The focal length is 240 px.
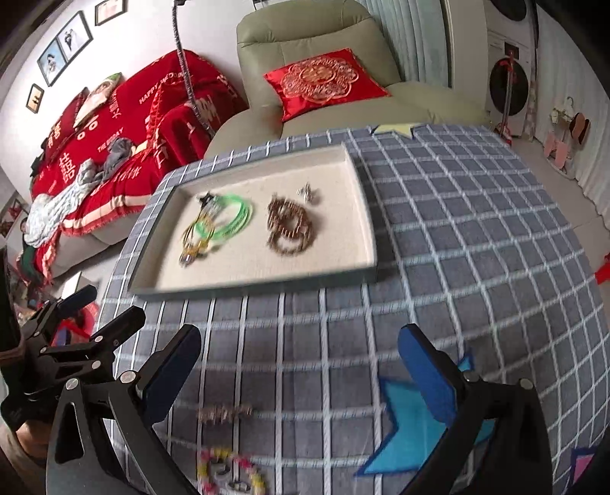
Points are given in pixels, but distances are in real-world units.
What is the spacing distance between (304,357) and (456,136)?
441 millimetres

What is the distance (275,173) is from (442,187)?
0.795ft

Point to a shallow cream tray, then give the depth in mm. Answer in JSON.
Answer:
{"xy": [366, 225], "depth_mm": 219}

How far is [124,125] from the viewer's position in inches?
41.84

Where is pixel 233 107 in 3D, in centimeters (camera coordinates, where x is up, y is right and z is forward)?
(91.3, -39.1, 114.8)

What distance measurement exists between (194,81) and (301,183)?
1.273 m

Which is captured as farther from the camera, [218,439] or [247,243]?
[247,243]

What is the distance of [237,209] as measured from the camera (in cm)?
31.3

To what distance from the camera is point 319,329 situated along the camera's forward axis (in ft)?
0.645

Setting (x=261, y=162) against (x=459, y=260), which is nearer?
(x=459, y=260)

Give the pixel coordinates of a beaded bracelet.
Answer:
(229, 470)

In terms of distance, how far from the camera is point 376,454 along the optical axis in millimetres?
124

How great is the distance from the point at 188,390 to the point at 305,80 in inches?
38.34

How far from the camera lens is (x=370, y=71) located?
2.634 ft

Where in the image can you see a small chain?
(225,413)

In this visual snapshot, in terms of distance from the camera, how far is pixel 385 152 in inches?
12.69

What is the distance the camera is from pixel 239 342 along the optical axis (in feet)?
0.677

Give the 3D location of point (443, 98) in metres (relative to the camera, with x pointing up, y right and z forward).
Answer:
(0.567, 0.506, 0.556)

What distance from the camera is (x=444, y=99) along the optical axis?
1.807ft
